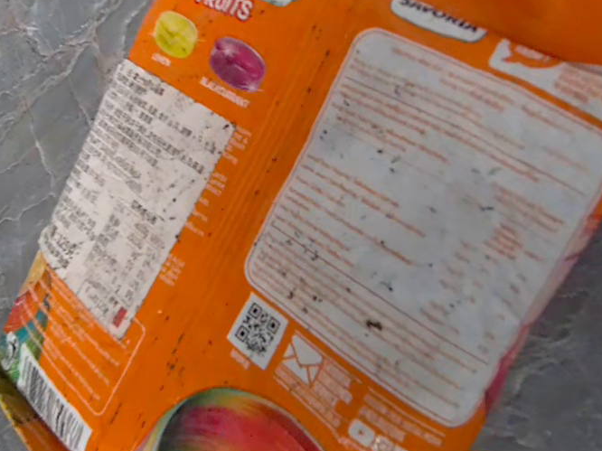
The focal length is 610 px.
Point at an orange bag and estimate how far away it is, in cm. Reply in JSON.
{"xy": [387, 105], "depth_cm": 13.8}
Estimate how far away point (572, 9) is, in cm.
12.4
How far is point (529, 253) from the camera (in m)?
0.119
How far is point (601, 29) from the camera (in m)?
0.120
